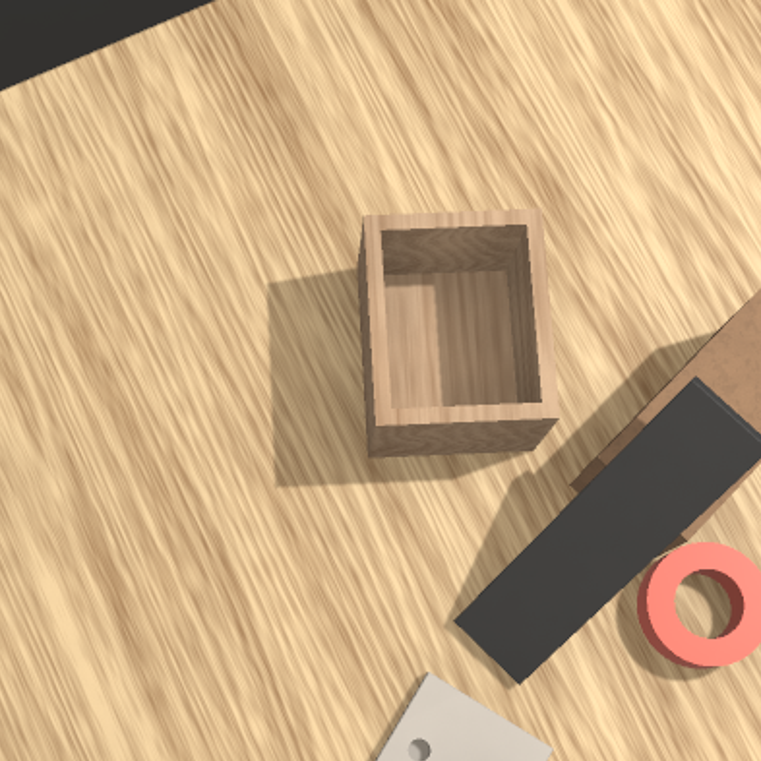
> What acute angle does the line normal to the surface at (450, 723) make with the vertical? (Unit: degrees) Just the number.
0
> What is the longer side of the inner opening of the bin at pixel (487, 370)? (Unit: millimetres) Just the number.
82
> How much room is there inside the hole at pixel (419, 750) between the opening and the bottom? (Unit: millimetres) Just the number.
7
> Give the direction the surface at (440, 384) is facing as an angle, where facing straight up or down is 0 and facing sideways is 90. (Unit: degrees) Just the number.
0
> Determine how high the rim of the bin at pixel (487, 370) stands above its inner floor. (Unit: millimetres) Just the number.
59
